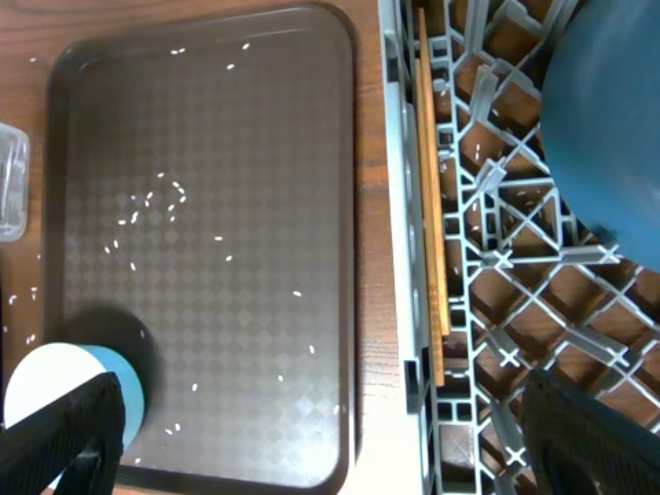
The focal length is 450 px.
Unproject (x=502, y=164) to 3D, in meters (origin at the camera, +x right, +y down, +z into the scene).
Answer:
(0.122, -0.059, 0.315)

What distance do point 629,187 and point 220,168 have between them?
0.977 ft

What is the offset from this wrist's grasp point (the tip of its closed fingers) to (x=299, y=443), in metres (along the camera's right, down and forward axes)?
(-0.024, 0.125, 0.267)

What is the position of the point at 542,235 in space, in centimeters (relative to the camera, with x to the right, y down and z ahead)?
(14.6, -0.8, 30.8)

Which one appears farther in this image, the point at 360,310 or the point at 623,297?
the point at 360,310

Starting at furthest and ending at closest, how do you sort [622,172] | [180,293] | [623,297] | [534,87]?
[180,293] > [534,87] > [623,297] > [622,172]

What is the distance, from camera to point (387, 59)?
0.854ft

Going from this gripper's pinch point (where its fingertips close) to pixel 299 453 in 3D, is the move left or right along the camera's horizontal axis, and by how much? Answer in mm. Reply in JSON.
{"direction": "left", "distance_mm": 24}

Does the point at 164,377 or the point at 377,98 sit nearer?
the point at 377,98

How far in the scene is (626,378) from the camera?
0.288 meters

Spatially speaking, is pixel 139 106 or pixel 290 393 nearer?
pixel 290 393

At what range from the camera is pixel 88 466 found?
72mm

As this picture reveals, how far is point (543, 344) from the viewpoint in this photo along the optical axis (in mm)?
319

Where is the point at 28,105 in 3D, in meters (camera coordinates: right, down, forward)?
(-0.308, -0.145, 0.448)

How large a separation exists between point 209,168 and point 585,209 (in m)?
0.289

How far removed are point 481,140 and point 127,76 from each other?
1.070ft

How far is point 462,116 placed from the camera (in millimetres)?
336

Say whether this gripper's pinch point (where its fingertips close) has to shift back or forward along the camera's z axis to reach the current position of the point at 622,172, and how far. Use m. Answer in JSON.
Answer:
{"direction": "forward", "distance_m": 0.130}

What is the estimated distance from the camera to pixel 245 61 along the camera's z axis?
0.386 meters

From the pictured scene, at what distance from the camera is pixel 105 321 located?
1.351ft

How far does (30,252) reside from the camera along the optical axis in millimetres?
438

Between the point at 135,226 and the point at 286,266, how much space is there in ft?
0.497

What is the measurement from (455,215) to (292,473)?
9.59 inches

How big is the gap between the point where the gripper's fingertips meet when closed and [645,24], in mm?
248

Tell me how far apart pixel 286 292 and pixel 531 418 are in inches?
11.47

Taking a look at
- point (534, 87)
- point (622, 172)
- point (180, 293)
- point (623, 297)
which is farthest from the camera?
point (180, 293)

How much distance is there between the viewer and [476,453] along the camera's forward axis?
31.8cm
